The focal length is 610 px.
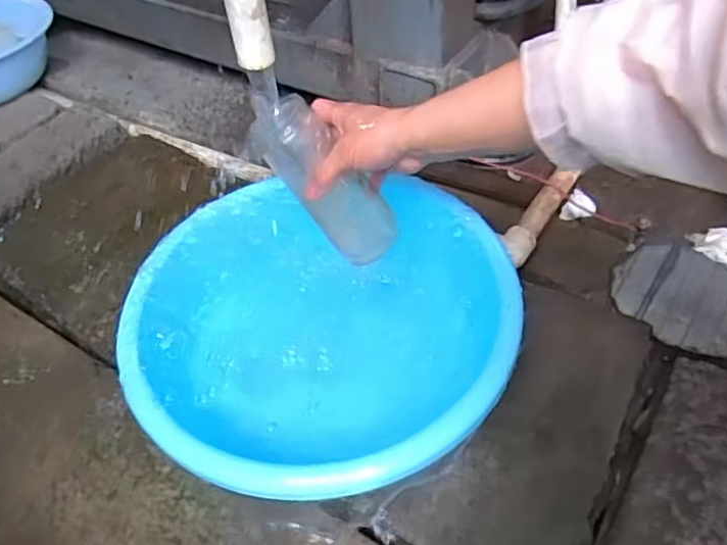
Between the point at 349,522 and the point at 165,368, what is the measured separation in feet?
0.72

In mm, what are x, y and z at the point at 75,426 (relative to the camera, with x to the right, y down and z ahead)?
(-326, 174, 684)

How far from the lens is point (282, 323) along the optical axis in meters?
0.57

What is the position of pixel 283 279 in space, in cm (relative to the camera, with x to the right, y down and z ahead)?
(-8.0, 0.7, 60.8)

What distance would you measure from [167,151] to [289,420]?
647 mm

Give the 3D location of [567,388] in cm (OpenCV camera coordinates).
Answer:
(22.0, 12.5, 65.9)

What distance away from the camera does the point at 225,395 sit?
1.725 ft

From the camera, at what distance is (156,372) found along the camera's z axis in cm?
54.6

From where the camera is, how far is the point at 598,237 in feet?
2.72

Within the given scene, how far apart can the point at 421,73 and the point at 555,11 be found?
0.25 m

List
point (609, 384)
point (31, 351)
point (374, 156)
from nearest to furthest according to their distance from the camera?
1. point (374, 156)
2. point (609, 384)
3. point (31, 351)

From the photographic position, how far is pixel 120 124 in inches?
41.90

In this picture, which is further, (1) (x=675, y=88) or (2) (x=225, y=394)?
(2) (x=225, y=394)

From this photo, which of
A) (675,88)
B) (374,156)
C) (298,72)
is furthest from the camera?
(298,72)

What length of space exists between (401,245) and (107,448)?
1.277ft

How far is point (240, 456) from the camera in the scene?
49.2cm

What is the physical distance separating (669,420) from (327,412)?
14.43 inches

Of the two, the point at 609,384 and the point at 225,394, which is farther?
the point at 609,384

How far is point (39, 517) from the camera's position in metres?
0.62

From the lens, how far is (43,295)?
803 mm

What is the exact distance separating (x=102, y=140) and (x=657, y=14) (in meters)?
0.91

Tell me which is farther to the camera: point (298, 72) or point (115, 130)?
point (115, 130)

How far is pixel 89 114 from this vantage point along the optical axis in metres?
1.08
